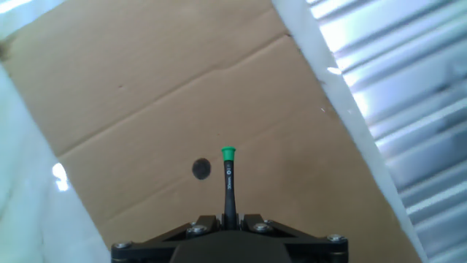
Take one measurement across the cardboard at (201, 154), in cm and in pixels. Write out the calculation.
Physical size ≈ 28.7 cm
Edge pixels: (92, 218), (320, 86)
Apparent size = √((320 − 92)² + (218 − 86)²) = 263 px
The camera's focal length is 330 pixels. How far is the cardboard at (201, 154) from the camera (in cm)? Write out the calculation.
Distance from the camera = focal length × physical size ÷ apparent size = 330 × 28.7 ÷ 263 = 36.0 cm
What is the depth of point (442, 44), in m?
0.358
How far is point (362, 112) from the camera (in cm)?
36.1
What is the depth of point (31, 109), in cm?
36.4
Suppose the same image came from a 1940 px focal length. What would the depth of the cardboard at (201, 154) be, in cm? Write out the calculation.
Distance from the camera = focal length × physical size ÷ apparent size = 1940 × 28.7 ÷ 263 = 211.7 cm
